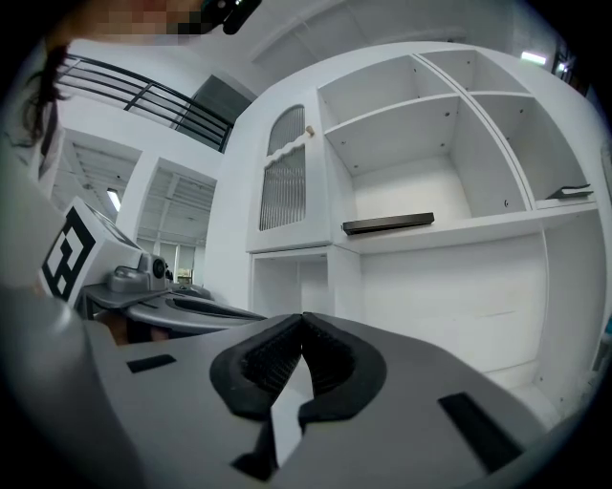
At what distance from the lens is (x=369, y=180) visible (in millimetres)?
499

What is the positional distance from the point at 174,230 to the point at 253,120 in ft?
13.573

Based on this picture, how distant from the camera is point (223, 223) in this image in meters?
1.229

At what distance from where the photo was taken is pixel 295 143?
0.389 m

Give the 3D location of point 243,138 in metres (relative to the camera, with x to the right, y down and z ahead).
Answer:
(-0.740, -1.248, 1.421)

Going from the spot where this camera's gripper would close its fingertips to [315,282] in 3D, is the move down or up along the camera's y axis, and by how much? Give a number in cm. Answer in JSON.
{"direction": "down", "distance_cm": 10.6}

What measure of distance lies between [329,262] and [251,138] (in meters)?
1.582

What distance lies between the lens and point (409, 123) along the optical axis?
27.2 cm

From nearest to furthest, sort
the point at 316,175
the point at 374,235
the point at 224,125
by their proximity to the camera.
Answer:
1. the point at 374,235
2. the point at 316,175
3. the point at 224,125

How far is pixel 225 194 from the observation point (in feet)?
4.425

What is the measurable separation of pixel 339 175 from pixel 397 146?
0.717 ft

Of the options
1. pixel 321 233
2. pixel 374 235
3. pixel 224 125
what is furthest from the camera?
pixel 224 125

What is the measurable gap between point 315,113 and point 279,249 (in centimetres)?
44.6

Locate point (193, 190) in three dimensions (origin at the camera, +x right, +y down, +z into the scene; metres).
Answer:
(-1.873, -0.873, 1.987)

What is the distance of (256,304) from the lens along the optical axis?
42.2 centimetres

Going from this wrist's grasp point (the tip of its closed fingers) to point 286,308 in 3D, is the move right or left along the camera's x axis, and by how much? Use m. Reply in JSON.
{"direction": "left", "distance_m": 0.066}

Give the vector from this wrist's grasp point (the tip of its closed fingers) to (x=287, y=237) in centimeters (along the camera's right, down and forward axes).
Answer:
(-3.7, -6.6, 24.2)

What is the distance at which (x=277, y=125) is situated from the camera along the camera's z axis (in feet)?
1.648

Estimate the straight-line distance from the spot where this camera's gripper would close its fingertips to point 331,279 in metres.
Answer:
0.186

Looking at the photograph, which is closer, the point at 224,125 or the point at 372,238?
the point at 372,238

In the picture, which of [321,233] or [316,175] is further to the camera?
[316,175]

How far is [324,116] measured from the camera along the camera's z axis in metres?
0.390

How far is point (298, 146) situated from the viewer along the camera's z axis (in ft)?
1.255

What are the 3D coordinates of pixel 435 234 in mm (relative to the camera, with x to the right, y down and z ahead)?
(229, -14, 203)

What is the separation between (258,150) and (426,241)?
653 millimetres

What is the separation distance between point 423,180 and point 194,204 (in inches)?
133.60

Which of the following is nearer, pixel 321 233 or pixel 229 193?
pixel 321 233
